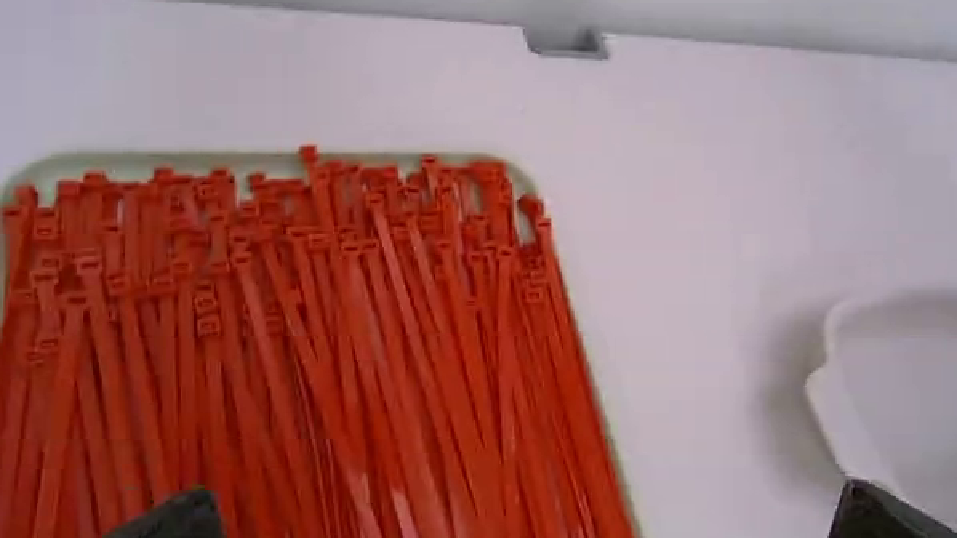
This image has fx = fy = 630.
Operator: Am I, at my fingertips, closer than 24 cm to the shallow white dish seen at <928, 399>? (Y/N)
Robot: N
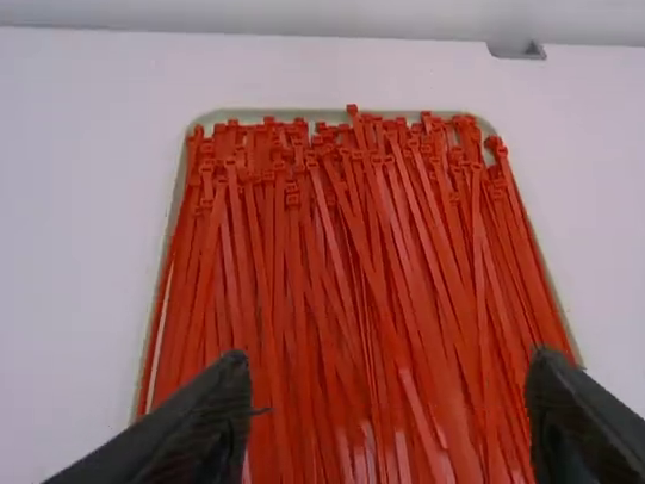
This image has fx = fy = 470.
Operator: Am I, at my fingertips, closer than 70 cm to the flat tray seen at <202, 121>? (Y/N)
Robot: Y
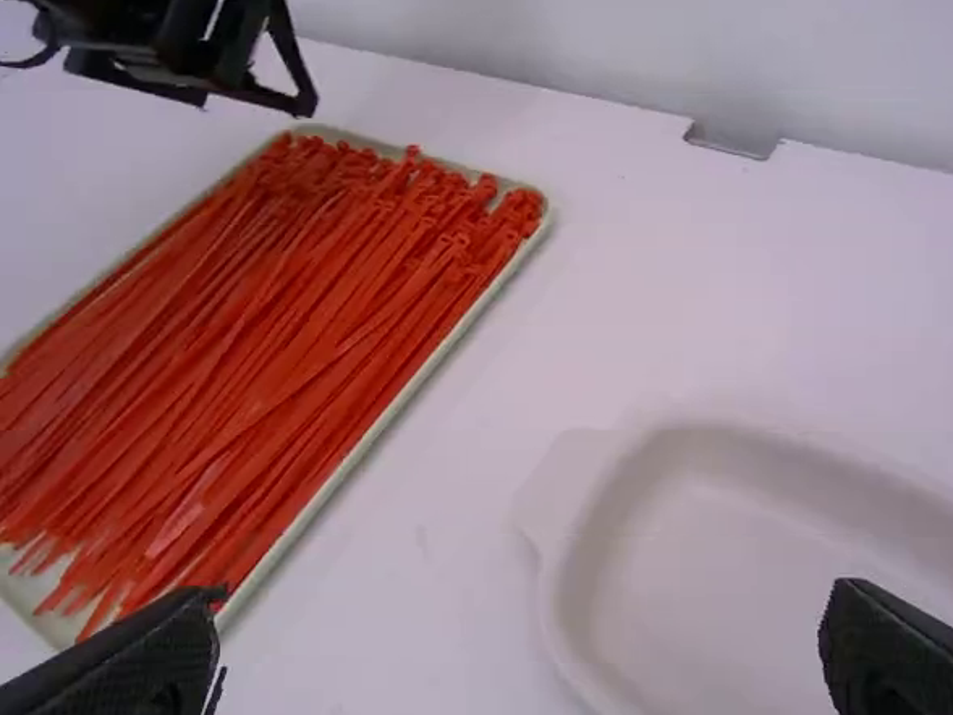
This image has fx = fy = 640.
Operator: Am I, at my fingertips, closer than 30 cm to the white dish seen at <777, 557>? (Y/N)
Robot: Y
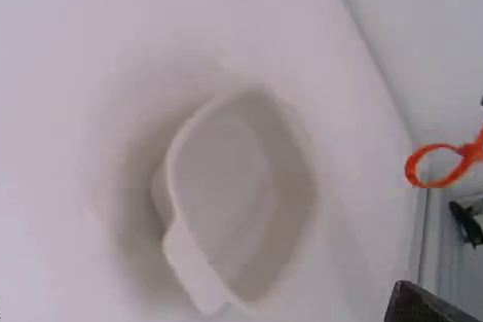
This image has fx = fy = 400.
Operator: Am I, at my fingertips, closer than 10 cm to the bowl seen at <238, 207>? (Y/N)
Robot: N
